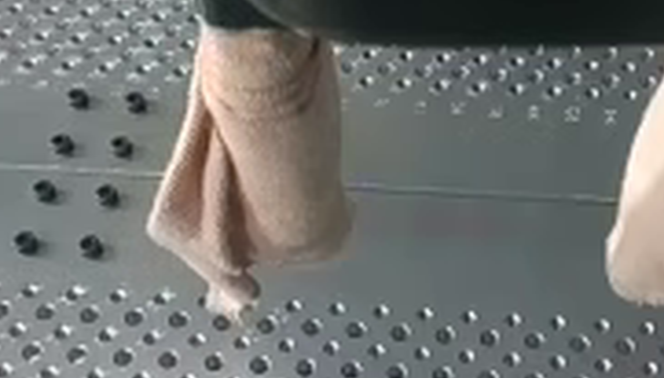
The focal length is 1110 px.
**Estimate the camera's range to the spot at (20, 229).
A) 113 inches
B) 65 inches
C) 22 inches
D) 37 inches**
C) 22 inches

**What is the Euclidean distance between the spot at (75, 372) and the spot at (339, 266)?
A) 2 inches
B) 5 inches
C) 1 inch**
B) 5 inches

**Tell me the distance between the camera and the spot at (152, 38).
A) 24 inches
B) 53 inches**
A) 24 inches

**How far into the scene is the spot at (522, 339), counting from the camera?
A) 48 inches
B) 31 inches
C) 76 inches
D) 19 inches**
D) 19 inches

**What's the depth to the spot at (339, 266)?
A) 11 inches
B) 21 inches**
B) 21 inches

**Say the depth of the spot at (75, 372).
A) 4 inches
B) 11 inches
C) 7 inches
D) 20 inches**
D) 20 inches

